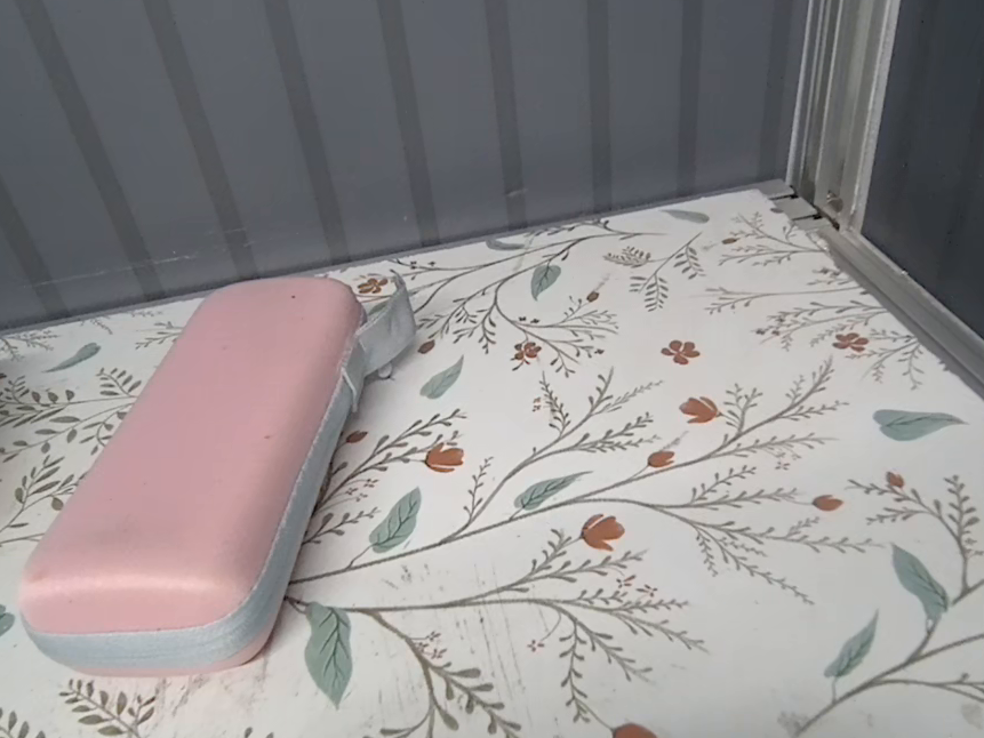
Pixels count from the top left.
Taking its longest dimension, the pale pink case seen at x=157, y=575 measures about 17 cm.
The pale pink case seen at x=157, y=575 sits 22 cm from the camera.
